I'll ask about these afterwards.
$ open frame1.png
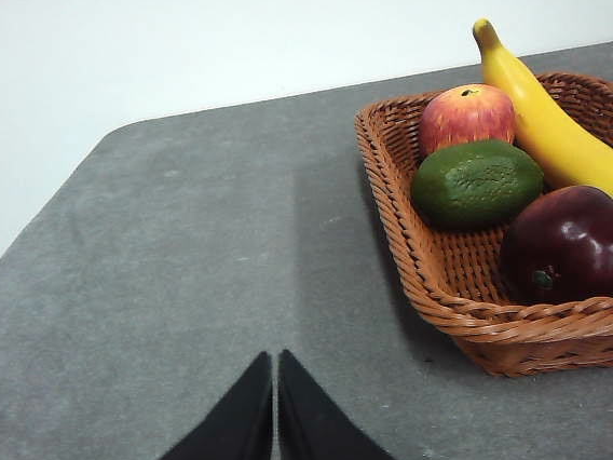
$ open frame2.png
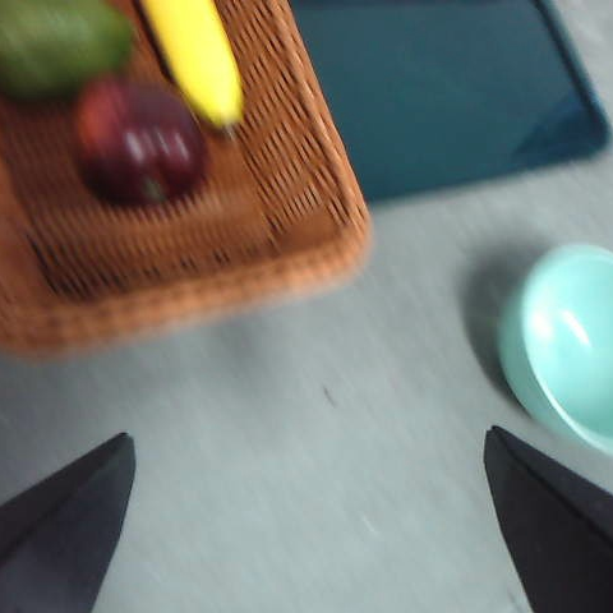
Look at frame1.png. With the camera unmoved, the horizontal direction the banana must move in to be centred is left.
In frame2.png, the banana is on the left.
